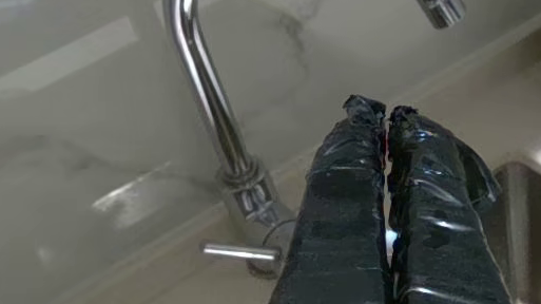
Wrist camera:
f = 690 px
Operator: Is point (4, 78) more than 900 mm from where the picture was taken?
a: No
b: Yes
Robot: a
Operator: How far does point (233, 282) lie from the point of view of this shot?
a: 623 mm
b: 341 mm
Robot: a
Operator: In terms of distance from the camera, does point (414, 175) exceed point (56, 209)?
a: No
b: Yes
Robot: a
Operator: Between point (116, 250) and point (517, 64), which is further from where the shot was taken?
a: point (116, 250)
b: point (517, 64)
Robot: b
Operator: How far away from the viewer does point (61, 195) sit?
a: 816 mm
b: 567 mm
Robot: b
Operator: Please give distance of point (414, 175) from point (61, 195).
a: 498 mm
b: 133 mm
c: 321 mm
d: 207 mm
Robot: a
